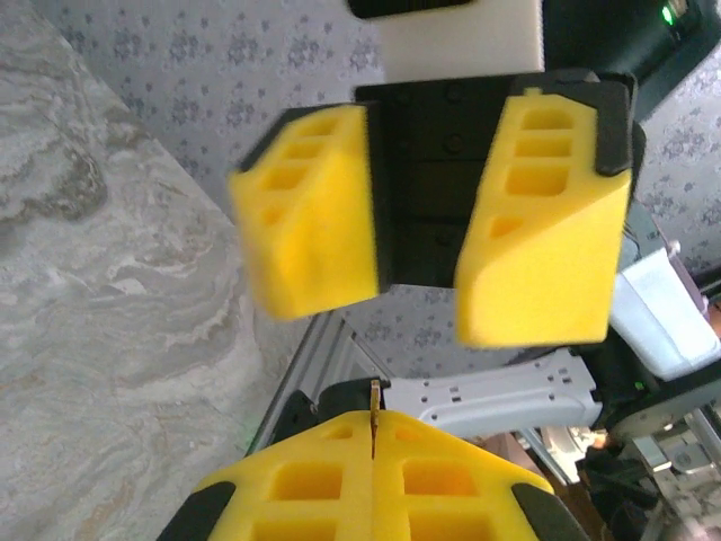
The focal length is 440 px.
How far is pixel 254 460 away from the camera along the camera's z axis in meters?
0.070

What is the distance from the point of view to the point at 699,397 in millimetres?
325

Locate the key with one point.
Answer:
(374, 409)

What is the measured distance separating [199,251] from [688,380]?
51.8 cm

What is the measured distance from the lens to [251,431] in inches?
18.94

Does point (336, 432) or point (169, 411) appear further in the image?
point (169, 411)

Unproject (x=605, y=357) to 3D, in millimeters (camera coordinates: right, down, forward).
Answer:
(213, 75, 377)

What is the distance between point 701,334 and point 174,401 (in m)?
0.437

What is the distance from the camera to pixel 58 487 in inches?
12.27

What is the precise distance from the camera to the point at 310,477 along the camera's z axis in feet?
0.237

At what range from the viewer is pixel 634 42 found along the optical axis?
167 millimetres

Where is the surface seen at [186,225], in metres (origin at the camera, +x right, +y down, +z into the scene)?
(-0.221, -0.058, 0.568)

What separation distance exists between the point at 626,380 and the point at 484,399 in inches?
4.55

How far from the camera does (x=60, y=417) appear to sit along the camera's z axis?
13.23 inches

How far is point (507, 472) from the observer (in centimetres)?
6.6

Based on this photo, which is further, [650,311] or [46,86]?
[46,86]

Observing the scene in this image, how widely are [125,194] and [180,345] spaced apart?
19.3 centimetres

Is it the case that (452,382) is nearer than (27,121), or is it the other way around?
(452,382)
